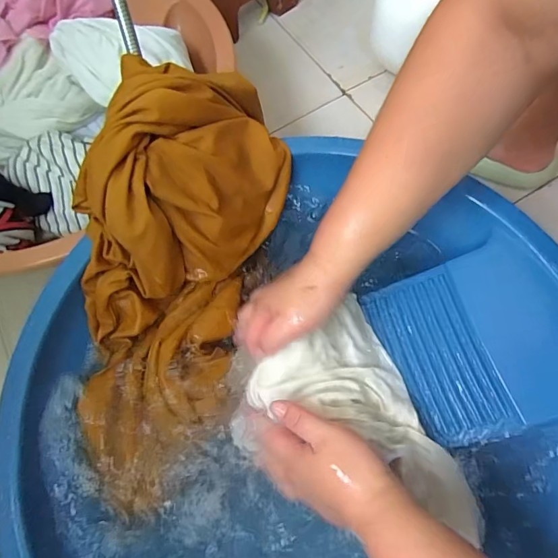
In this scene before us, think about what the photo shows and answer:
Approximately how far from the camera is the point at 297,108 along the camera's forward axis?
2.144 feet

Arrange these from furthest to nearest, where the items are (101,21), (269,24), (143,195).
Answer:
1. (269,24)
2. (101,21)
3. (143,195)

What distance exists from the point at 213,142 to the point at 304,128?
32.3 cm

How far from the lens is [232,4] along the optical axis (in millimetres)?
675

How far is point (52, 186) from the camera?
1.481 ft

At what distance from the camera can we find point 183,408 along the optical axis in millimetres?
364

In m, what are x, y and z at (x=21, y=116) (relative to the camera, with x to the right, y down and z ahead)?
(-0.303, -0.191, 0.482)

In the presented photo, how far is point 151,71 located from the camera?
14.74 inches

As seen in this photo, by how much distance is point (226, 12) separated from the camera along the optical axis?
67.7cm

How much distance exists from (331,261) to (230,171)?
0.446ft

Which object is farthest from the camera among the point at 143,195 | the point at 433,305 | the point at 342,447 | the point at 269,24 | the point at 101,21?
the point at 269,24

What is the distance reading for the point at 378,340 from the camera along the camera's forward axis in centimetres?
39.3

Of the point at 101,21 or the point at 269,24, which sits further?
the point at 269,24

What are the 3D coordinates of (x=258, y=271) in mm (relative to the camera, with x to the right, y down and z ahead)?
(-22, -8, 433)

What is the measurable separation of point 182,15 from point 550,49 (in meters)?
0.478

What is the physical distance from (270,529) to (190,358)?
6.36 inches

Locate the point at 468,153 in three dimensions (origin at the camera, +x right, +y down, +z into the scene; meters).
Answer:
(0.135, -0.089, 0.292)

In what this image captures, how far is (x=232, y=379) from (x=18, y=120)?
0.398 m

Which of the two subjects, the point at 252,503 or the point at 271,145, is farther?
the point at 271,145

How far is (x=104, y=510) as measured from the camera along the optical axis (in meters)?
0.332

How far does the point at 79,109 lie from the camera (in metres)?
0.504

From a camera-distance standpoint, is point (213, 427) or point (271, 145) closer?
point (213, 427)

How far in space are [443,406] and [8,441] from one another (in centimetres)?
36.4
